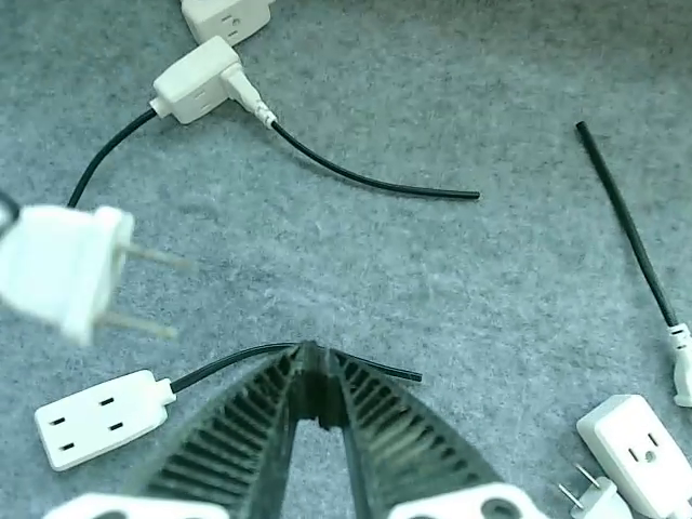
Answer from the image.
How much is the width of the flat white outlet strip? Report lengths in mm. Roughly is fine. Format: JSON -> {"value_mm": 30}
